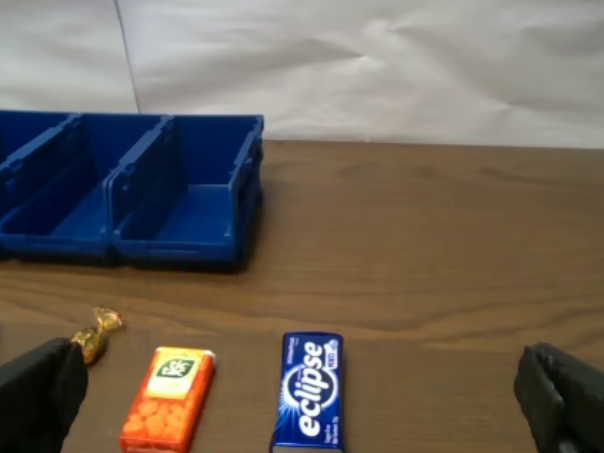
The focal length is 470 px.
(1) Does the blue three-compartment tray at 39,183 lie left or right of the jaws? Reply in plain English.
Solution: That's left.
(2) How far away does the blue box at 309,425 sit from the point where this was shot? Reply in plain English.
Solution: Close to 9.6 inches.
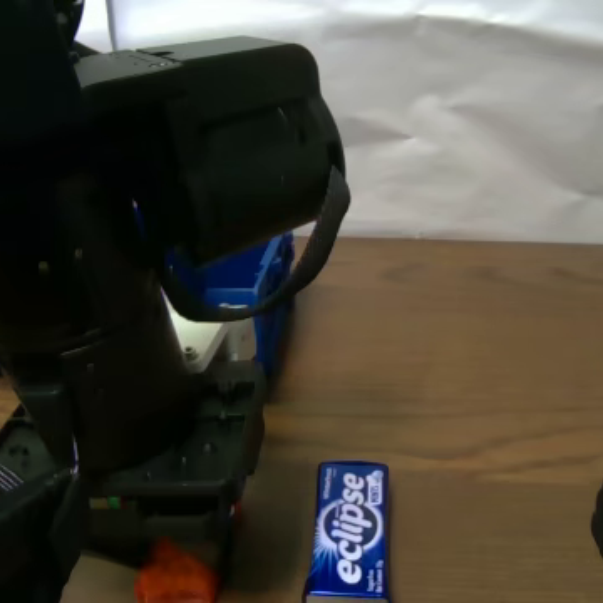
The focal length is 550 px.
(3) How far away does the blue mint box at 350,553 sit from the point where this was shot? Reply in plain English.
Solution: Close to 9.9 inches.
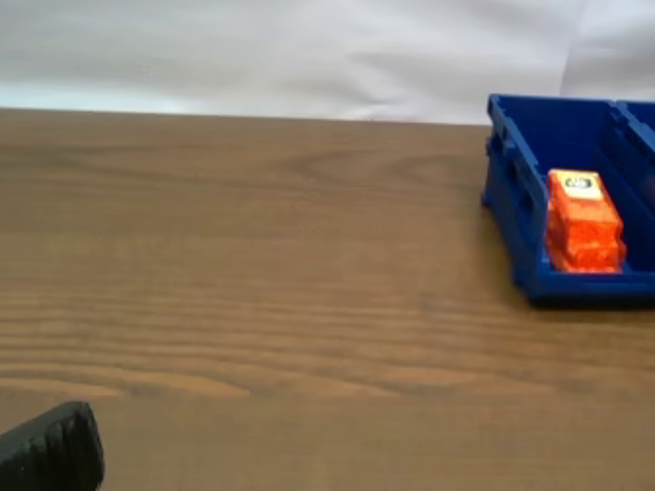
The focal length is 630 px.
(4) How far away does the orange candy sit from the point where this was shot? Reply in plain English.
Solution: Close to 16.0 inches.
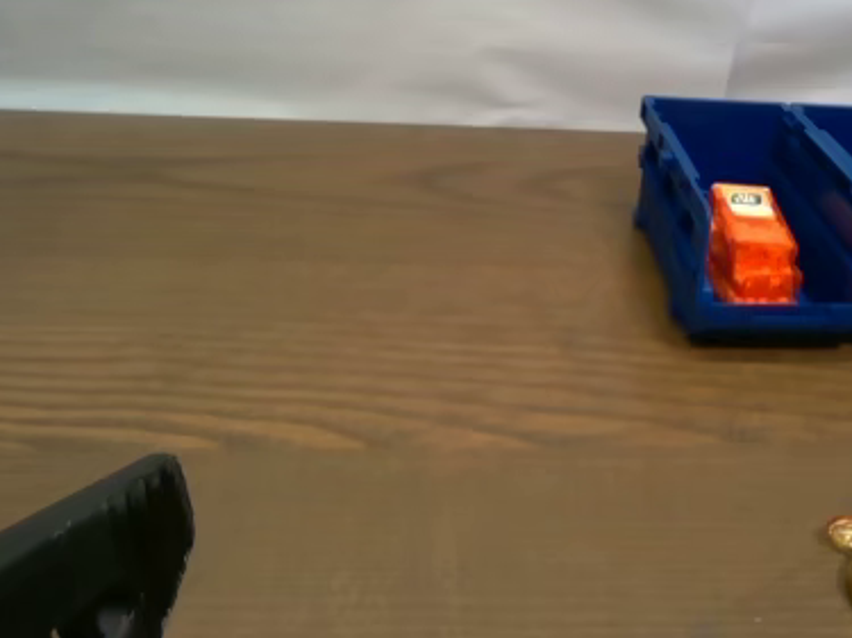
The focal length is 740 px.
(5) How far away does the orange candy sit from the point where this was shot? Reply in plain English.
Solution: Close to 16.0 inches.
